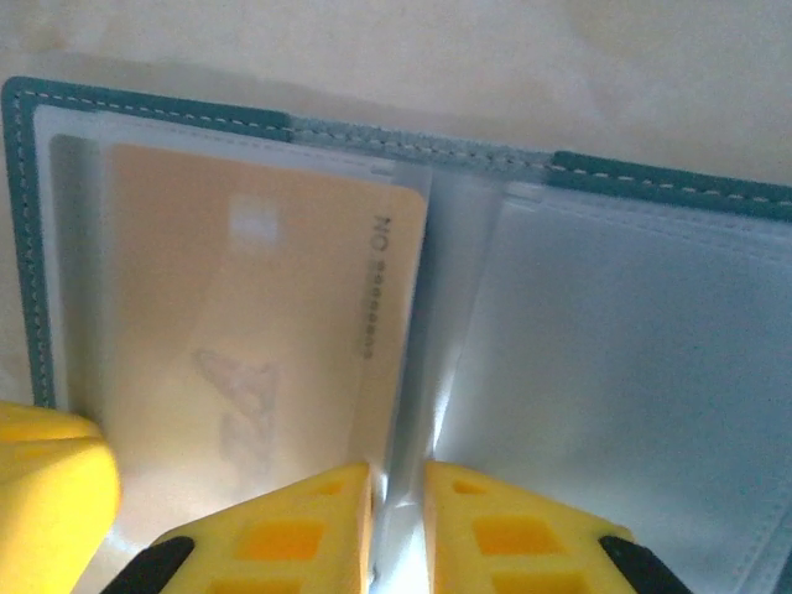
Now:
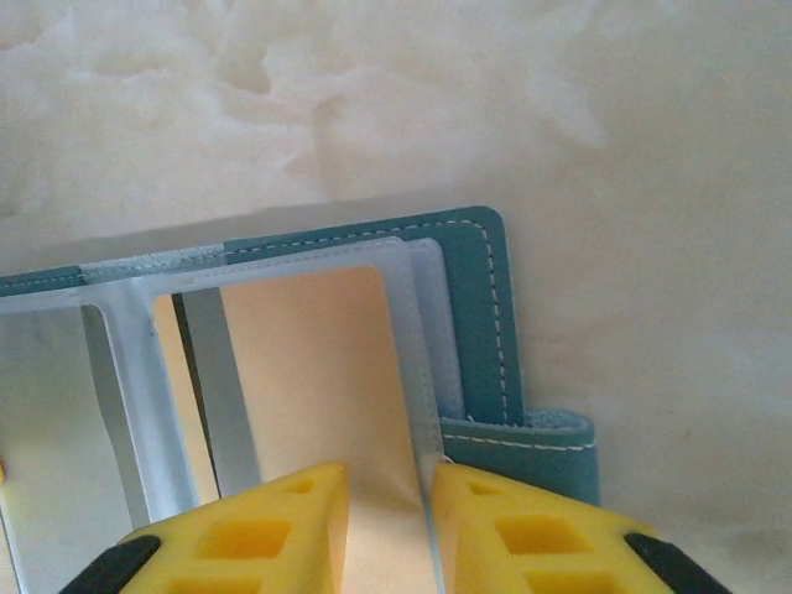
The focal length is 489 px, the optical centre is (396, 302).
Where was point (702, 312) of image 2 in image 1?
out of view
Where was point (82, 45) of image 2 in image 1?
out of view
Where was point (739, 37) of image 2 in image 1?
out of view
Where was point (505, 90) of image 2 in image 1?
out of view
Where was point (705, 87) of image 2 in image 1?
out of view
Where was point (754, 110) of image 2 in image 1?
out of view
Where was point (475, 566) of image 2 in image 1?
on the gripper
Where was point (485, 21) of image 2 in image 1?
out of view
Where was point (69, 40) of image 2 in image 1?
out of view
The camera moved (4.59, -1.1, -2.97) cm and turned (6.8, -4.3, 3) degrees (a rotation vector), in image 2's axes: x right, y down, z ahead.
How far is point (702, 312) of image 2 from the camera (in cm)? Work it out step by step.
In image 1: out of view, so can't triangulate
Depth by eye ≈ 8.5 cm
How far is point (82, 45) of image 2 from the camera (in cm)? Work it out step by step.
In image 1: out of view, so can't triangulate
Depth by eye ≈ 12.0 cm
